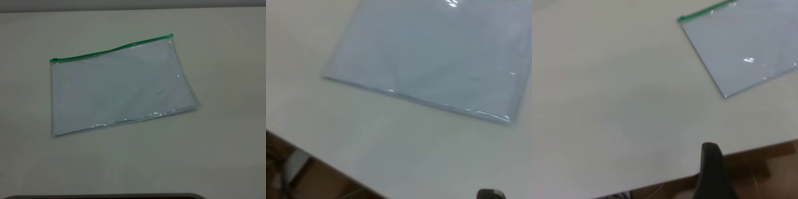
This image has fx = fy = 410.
Q1. How far away does the bag at (442,43) sit from the point where this was shot?
A1. ~65.2 centimetres.

Q2. What's the camera's distance to the point at (317,84)?
A2. ~65.5 centimetres.

Q3. Which is closer to the camera if you compare the point at (375,38) and the point at (493,131)?
A3. The point at (493,131).

Q4. Give the depth of the point at (281,177) relative to the camera.
A4. ~151.6 centimetres.

Q5. What's the depth to the point at (437,193)?
A5. ~53.9 centimetres.

Q6. How far into the scene is the point at (496,154), counting from the camera?
A6. ~55.2 centimetres.

Q7. Estimate the camera's range to the point at (334,158).
A7. ~58.9 centimetres.

Q8. How far are the point at (375,38) and the bag at (442,43) from each other?
A8. ~11.2 centimetres.

